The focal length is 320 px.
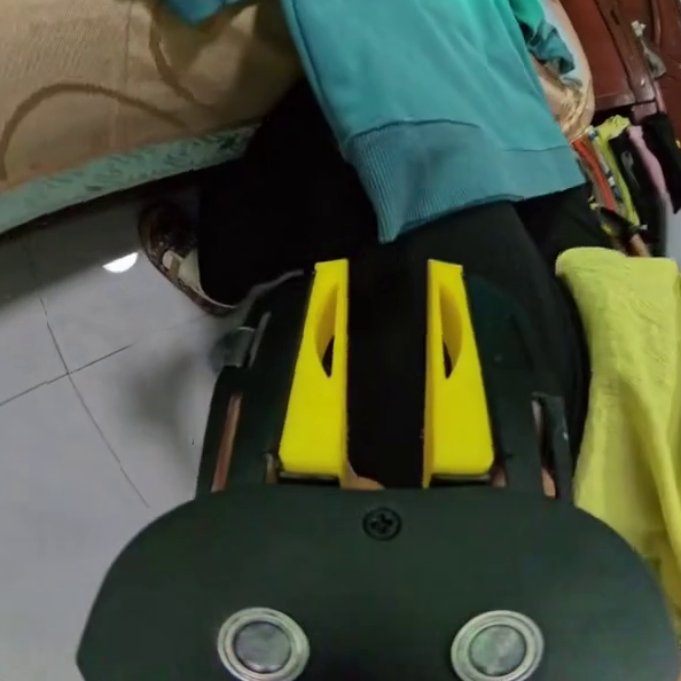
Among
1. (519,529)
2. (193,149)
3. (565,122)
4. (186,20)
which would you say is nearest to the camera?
(519,529)

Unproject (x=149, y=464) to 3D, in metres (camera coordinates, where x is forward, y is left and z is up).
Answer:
(0.586, 0.386, -0.265)

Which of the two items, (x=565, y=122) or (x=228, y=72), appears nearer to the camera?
(x=228, y=72)

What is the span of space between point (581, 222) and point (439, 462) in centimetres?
45.6

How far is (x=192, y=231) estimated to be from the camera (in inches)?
21.85

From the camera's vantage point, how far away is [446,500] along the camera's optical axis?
0.055 meters

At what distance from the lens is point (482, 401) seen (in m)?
0.074

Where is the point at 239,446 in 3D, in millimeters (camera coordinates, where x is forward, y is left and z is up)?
(73, 24, -25)

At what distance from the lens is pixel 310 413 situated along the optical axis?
77 mm

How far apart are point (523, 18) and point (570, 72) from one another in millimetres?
488

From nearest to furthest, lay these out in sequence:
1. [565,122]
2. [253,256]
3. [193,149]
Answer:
[193,149]
[253,256]
[565,122]

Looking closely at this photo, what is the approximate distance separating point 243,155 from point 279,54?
0.148m

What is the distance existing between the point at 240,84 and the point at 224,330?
53.3 cm

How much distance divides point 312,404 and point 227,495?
2.9 centimetres

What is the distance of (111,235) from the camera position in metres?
0.519

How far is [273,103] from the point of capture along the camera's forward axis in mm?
246

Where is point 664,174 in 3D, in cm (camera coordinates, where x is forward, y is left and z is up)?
(54.2, -94.9, 43.2)

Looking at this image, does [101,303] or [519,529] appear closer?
[519,529]

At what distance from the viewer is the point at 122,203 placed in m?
0.520

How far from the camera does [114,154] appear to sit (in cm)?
20.1

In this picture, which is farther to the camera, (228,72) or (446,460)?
(228,72)

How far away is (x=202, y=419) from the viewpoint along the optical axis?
65.9 centimetres

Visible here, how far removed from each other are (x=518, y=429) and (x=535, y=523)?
24 mm
